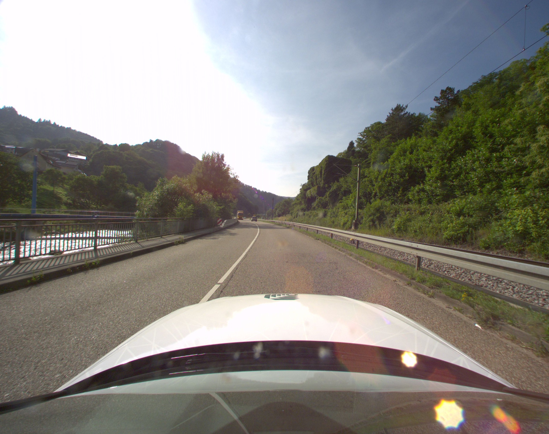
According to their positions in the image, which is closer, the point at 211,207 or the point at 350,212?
the point at 211,207

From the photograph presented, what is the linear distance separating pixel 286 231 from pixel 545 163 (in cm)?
1707

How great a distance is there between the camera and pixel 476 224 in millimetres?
10555

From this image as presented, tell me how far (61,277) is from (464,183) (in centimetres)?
2108

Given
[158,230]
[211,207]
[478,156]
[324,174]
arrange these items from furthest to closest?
[324,174], [211,207], [478,156], [158,230]

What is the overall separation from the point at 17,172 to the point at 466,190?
96.3 m

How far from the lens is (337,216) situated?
30.5 m

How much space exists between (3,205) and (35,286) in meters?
88.3

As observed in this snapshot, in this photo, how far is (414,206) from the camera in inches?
613

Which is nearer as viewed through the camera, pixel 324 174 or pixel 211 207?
pixel 211 207

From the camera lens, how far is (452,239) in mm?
10995

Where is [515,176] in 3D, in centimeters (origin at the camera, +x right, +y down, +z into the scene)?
(1346, -219, 1165)

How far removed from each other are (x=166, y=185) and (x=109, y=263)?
16.0 metres

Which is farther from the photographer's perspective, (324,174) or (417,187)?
(324,174)

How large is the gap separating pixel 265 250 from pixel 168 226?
8.04 meters

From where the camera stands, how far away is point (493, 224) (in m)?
9.60

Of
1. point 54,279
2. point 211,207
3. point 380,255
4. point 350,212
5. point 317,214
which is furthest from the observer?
point 317,214

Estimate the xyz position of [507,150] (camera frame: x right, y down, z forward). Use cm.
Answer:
(1356, -381, 1215)

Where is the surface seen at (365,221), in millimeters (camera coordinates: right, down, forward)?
(9433, 655, 22201)

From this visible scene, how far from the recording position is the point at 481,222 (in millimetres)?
10419

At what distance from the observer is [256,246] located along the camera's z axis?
10633mm

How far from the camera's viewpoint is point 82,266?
19.3ft

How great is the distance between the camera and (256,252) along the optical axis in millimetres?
9008
